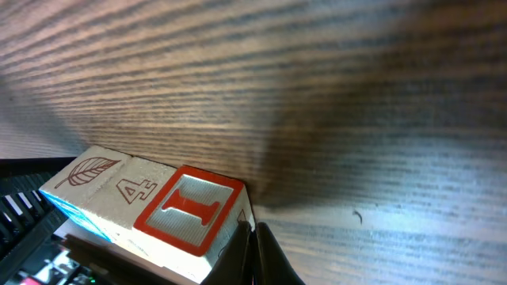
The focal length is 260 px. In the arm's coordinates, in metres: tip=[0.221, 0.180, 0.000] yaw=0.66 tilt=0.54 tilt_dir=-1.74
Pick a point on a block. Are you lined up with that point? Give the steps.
Block: pixel (185, 224)
Going straight down, the gripper lands at: (262, 211)
Gap right in the image ≈ -0.019 m
Gap up in the image ≈ 0.013 m (as if seen from straight overhead; perspective puts the point's pixel below the landing spot)
Image right, in the arm's axes = (cos(yaw), sin(yaw)) = (cos(0.66), sin(0.66)) = (0.790, 0.613)
Image up, in the arm's axes = (-sin(yaw), cos(yaw)) = (-0.613, 0.790)
Move = gap right * image right + gap up * image up = -0.019 * (0.790, 0.613) + 0.013 * (-0.613, 0.790) = (-0.023, -0.001) m
Target = tip + move = (0.221, 0.180) + (-0.023, -0.001) = (0.198, 0.179) m
Distance to move = sqrt((-0.023)^2 + (-0.001)^2) = 0.023 m
Lined up (within 0.02 m)? 0.023 >= 0.02, so no
